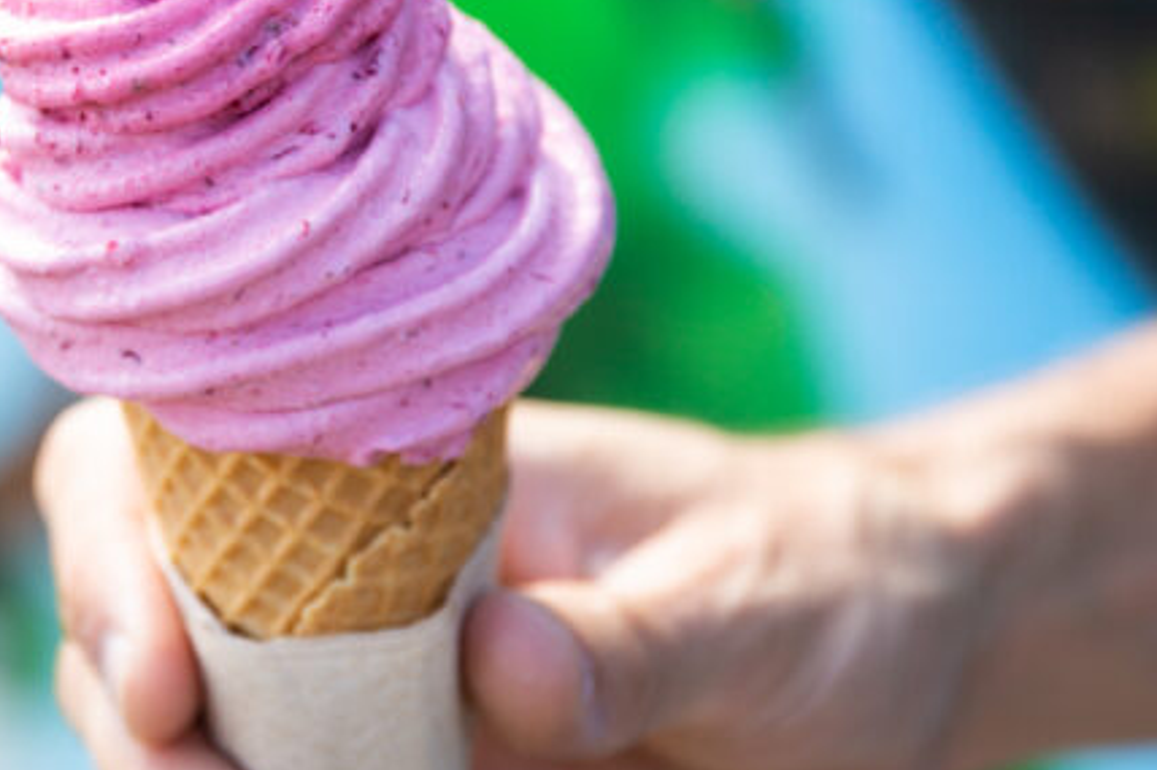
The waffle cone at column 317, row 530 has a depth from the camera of sixty-two centimetres.
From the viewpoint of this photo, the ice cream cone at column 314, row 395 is fifty-eight centimetres away.
